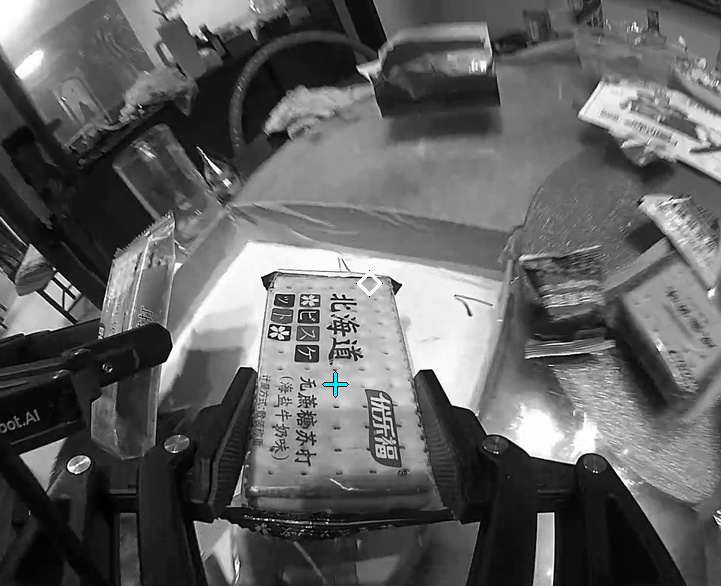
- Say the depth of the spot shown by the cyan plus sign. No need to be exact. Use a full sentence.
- The depth at the spot shown by the cyan plus sign is 11 cm.
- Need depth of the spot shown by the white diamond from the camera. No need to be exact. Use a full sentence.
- Seen from the camera, the spot shown by the white diamond lies at a depth of 16 cm.
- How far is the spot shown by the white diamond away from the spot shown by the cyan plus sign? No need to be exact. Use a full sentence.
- The distance from the spot shown by the white diamond to the spot shown by the cyan plus sign is 6 cm.
